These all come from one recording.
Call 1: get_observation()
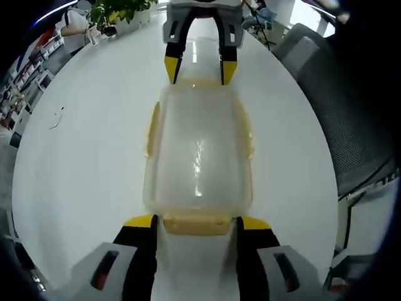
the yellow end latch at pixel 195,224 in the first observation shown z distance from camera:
0.109 metres
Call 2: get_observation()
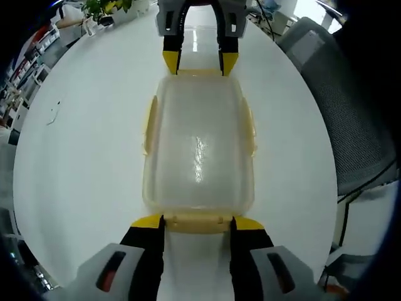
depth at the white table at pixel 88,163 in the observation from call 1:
0.140 metres
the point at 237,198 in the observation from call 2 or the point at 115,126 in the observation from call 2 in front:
the point at 237,198 in the observation from call 2
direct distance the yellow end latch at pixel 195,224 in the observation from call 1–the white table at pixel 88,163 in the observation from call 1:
0.166 metres
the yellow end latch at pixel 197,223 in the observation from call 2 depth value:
0.107 metres
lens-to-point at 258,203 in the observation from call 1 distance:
0.127 metres
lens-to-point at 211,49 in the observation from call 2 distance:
0.194 metres
